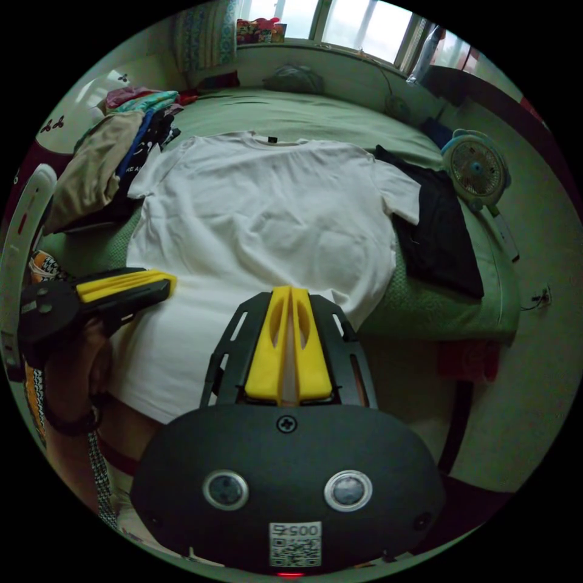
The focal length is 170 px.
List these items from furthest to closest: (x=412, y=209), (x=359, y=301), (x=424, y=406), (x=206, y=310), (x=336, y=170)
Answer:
(x=424, y=406) > (x=336, y=170) > (x=412, y=209) > (x=359, y=301) > (x=206, y=310)

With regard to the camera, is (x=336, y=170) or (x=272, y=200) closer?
(x=272, y=200)

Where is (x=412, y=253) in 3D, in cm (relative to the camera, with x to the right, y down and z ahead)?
(21.7, -7.8, 26.3)

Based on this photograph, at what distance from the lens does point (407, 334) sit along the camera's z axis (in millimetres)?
304

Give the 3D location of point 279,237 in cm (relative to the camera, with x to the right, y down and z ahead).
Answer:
(-2.4, -9.0, 25.5)

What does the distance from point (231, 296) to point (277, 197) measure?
0.20 meters

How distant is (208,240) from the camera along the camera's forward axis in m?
0.25

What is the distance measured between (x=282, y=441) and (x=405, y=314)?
31.9cm

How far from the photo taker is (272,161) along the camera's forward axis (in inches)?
12.45

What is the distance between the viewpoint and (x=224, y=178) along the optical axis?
29.6cm

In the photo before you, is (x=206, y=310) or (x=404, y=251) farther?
(x=404, y=251)

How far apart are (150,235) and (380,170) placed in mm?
553

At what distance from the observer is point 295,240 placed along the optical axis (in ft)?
0.84

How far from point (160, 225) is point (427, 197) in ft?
2.13

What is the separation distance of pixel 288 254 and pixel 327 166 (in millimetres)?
269

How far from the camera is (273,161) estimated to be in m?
0.32

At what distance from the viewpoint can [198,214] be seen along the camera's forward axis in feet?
0.87

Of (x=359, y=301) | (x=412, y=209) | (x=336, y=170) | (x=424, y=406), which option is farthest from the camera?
(x=424, y=406)

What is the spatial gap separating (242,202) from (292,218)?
0.10 metres

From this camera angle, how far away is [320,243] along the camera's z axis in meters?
0.26

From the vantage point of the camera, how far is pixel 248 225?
25.6 cm

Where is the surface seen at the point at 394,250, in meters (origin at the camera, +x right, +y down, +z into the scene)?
(0.183, -0.083, 0.274)

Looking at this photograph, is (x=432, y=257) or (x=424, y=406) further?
(x=424, y=406)
